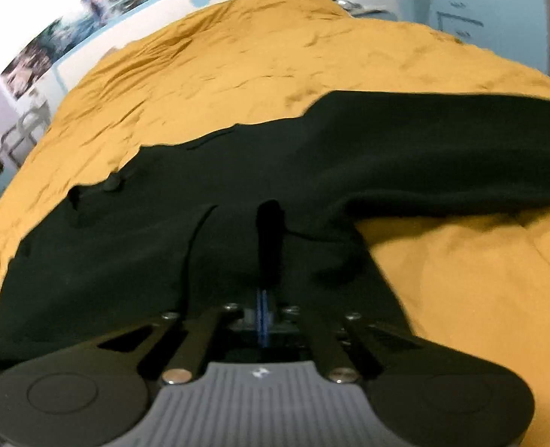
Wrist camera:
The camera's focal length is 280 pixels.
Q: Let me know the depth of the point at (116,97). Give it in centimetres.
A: 108.0
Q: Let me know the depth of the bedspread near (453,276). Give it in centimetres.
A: 12.8
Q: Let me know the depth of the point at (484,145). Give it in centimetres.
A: 15.6
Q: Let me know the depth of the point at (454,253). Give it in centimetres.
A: 13.7
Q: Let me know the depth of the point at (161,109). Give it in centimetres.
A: 61.3
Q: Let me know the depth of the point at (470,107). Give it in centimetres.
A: 19.2
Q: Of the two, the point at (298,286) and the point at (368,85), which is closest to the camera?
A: point at (298,286)
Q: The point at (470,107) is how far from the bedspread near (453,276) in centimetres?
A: 16.6
